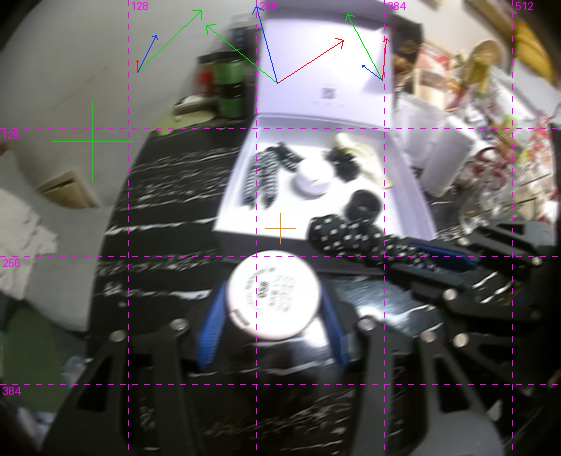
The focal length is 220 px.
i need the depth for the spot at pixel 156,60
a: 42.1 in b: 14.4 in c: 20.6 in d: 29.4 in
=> b
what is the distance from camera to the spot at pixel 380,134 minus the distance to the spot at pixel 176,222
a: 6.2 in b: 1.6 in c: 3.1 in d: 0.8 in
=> b
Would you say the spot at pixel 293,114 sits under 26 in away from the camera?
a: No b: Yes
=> b
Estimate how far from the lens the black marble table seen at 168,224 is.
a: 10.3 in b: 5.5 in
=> a
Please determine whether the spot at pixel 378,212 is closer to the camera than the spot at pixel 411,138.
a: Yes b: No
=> a
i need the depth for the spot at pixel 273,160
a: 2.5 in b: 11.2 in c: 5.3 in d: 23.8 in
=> b
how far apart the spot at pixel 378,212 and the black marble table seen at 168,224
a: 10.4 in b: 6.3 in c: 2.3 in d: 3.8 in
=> a
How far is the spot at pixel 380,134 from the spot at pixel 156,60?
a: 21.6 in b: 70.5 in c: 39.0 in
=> a
